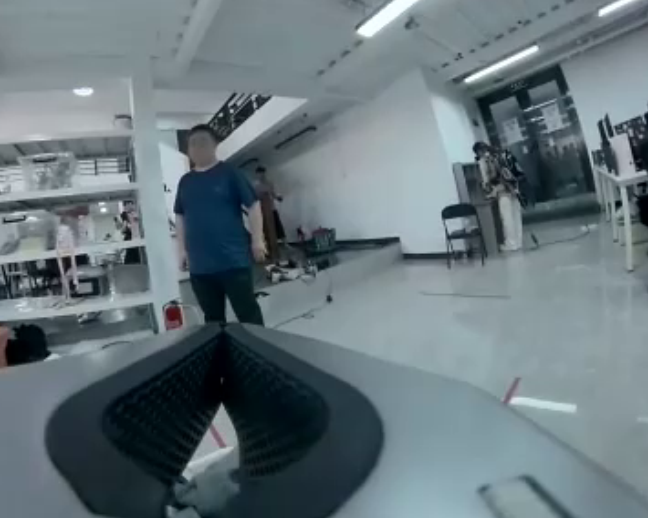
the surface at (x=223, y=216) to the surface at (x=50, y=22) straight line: 2.21 meters
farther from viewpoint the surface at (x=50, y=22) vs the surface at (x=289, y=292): the surface at (x=289, y=292)
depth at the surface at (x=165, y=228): 2.06 meters
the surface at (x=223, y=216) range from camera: 1.58 meters
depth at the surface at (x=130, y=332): 1.97 meters
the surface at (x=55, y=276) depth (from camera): 3.19 meters
